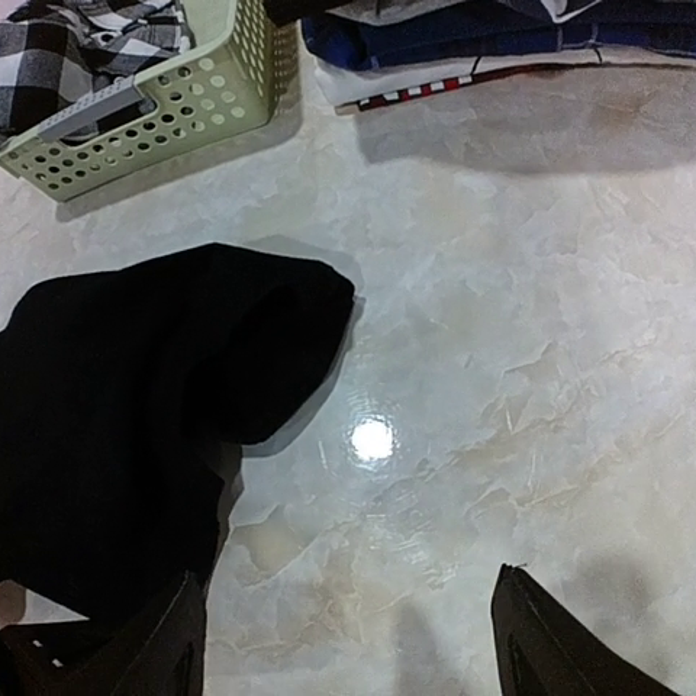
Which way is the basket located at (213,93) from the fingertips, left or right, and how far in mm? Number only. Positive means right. -80
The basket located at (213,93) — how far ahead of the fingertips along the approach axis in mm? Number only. 252
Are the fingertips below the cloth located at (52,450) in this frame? yes
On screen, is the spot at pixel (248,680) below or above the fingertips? below
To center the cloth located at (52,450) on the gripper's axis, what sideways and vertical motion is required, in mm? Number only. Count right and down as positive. -142, 47
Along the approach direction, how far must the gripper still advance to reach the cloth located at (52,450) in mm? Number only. 108
